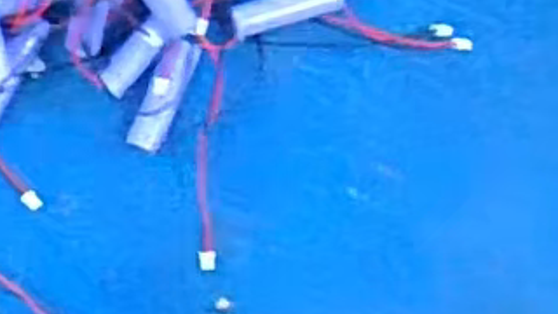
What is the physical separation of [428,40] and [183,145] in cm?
11.9

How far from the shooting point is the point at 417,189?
1.516 ft

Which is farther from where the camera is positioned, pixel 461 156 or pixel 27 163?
pixel 461 156

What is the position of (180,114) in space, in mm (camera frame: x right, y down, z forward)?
(-42, -18, 424)

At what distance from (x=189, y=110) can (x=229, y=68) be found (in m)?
0.026

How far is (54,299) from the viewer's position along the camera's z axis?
41.0 cm

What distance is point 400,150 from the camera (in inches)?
18.00

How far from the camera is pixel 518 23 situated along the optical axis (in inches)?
18.74

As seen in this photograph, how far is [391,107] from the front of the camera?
454 millimetres

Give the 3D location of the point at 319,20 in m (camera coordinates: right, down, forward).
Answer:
(0.018, -0.060, 0.445)

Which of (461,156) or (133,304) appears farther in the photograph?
(461,156)

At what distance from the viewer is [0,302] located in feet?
1.321

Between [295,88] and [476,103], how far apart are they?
84 millimetres

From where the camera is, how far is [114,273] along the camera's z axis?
417 millimetres

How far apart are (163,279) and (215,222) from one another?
1.29 inches

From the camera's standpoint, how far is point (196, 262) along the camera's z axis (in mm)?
425

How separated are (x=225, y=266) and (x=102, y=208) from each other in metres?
0.058

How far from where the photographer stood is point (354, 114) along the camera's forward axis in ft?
1.476

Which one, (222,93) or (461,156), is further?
(461,156)

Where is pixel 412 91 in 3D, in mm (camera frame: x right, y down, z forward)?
(58, -29, 457)

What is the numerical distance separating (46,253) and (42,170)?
0.035 m
